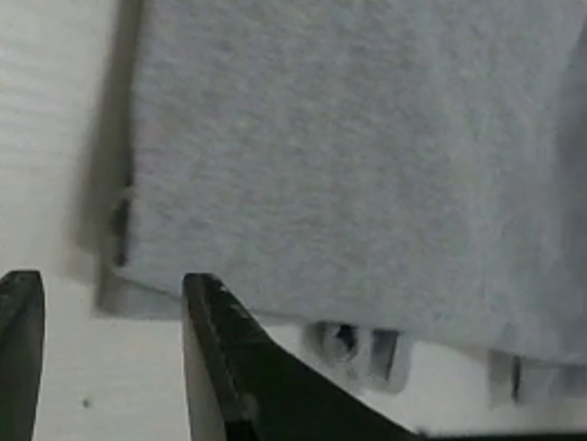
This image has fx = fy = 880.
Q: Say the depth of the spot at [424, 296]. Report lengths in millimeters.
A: 330 mm
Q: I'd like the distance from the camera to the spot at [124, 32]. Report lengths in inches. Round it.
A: 9 in
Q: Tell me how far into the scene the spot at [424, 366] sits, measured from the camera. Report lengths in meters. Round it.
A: 0.36 m
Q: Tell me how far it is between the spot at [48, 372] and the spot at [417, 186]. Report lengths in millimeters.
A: 162 mm
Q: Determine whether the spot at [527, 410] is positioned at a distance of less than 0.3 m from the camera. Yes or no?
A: no
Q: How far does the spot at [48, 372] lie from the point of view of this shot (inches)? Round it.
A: 8 in
